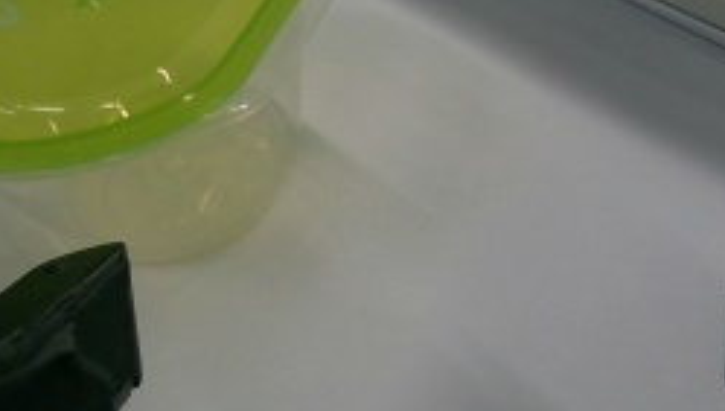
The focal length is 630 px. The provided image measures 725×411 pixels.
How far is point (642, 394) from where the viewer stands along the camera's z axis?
138 mm

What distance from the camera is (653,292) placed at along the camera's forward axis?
15.2cm

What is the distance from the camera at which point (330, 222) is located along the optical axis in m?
0.18

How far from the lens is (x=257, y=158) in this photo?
195mm

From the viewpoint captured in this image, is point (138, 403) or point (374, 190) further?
point (374, 190)

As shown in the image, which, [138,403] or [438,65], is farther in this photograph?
[438,65]

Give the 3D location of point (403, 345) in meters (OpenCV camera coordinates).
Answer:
(0.010, 0.034, 0.154)

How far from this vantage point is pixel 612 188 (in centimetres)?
17.1

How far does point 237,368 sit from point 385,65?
11.0 centimetres

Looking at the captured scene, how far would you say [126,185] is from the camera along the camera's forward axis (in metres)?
0.19

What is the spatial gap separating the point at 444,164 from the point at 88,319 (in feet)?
0.41

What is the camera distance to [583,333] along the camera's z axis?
0.15 metres

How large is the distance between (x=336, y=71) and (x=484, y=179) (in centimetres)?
6.7

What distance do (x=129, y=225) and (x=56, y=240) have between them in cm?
2.4

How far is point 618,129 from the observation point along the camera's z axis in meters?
0.18

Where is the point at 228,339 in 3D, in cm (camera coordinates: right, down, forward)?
(-3.4, 3.4, 16.2)

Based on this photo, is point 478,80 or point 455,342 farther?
point 478,80

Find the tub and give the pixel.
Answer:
(94, 62)
